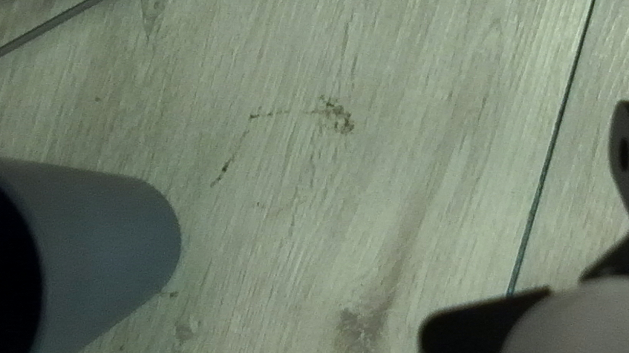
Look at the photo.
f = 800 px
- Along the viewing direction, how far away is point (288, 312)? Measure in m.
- about 0.390 m
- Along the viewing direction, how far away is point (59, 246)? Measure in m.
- about 0.262 m
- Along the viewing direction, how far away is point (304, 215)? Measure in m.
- about 0.388 m
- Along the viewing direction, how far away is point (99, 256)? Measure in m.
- about 0.293 m
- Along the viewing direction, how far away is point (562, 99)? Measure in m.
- about 0.363 m
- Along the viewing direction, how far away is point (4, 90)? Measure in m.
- about 0.418 m
